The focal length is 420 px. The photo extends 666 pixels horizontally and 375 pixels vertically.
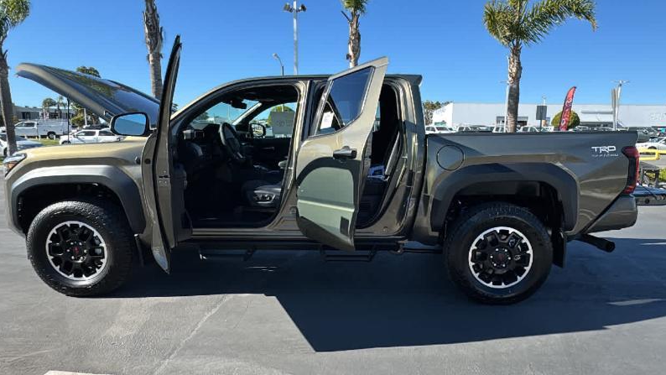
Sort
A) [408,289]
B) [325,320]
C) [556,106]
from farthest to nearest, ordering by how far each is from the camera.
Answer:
[556,106]
[408,289]
[325,320]

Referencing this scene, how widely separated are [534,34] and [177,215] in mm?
10935

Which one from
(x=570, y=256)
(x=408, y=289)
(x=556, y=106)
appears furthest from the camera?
(x=556, y=106)

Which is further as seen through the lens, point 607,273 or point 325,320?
point 607,273

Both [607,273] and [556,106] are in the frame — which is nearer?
[607,273]

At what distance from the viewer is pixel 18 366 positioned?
108 inches

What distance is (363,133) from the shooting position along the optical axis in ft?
9.53

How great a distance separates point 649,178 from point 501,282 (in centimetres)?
338

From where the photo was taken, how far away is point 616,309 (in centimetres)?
332

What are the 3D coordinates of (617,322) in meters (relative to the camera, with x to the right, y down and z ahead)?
(2.21, 1.05, 3.10)

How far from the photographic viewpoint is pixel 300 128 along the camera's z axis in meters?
3.49

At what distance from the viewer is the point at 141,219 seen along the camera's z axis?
3.55m

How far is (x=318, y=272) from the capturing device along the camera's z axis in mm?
4350

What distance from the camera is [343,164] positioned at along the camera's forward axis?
9.82 ft

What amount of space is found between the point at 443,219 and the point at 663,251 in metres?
3.50

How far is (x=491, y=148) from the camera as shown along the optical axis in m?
3.26

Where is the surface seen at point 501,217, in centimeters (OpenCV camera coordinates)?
(136, 24, 330)

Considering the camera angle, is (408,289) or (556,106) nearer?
(408,289)

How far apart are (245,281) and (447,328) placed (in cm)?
203

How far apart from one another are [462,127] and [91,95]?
99.5ft

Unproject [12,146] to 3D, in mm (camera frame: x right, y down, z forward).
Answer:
(-12986, -1647, 18087)

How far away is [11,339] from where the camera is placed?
3.11 meters

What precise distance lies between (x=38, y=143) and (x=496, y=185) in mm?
30037
